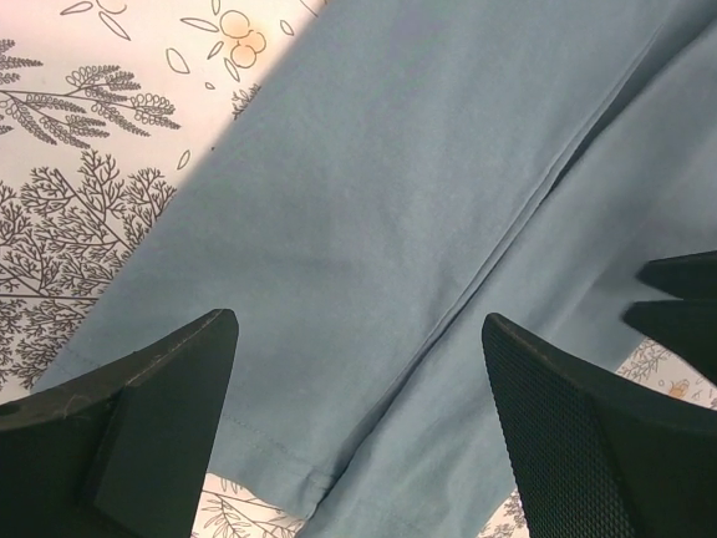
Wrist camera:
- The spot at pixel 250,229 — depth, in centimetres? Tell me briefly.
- From the lens, the spot at pixel 250,229 is about 18.5cm away.
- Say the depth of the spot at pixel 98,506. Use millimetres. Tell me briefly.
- In this image, the depth of the spot at pixel 98,506 is roughly 75mm.
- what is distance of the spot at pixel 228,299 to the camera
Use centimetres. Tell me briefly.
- In camera coordinates, the spot at pixel 228,299 has a depth of 19.1cm.
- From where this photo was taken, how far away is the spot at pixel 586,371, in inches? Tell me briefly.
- The estimated depth of the spot at pixel 586,371 from the camera is 3.8in.
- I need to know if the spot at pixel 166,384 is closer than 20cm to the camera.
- yes
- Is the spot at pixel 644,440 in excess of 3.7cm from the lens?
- yes
